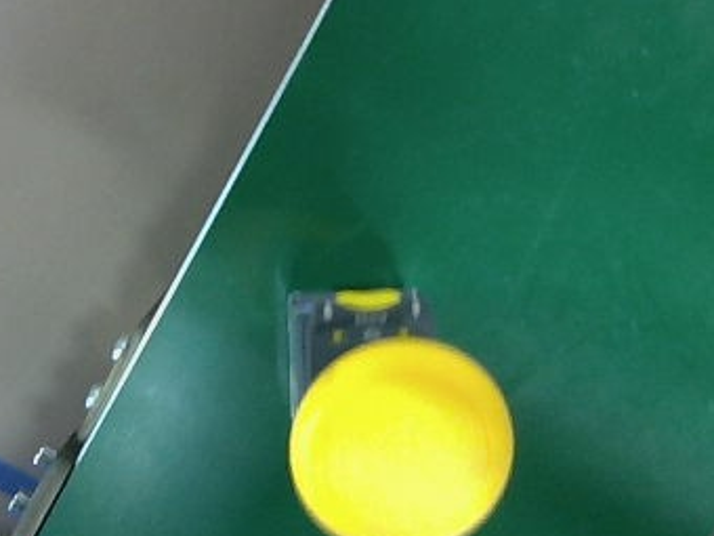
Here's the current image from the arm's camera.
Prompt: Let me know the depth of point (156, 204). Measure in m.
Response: Estimated at 0.299 m.

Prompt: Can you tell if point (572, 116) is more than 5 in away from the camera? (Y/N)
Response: Y

